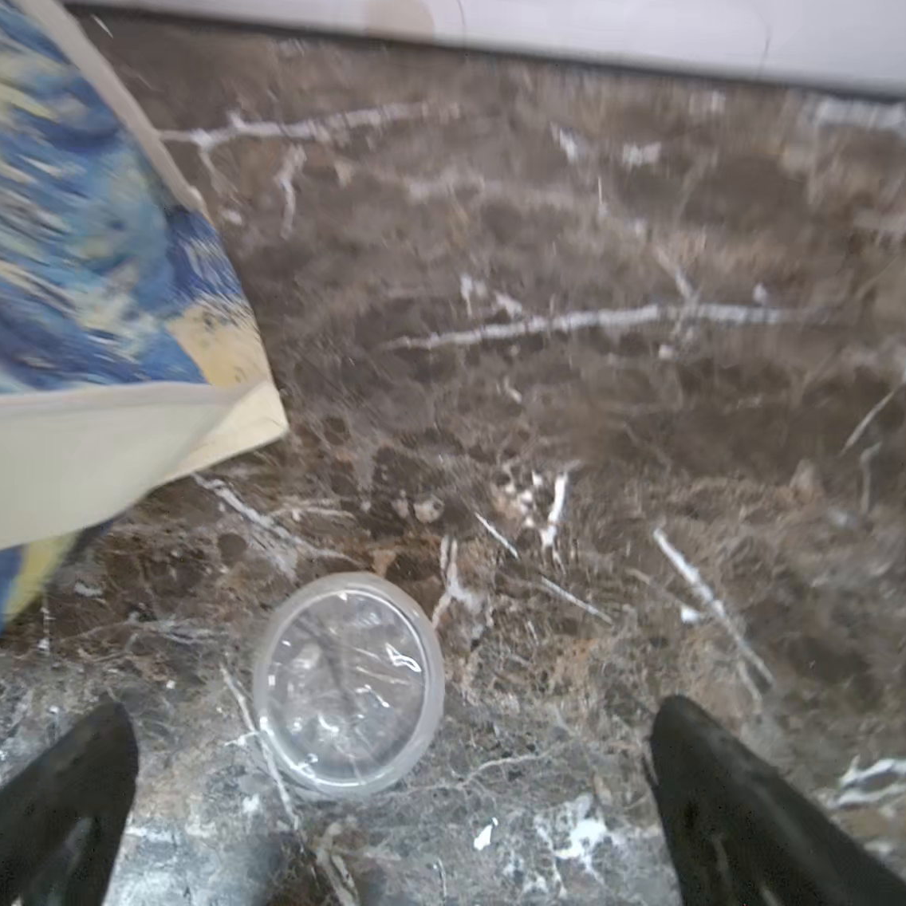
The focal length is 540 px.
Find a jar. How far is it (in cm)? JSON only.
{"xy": [348, 687], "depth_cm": 21.8}
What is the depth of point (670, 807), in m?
0.09
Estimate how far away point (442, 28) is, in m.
0.42
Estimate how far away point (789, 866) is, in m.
0.06
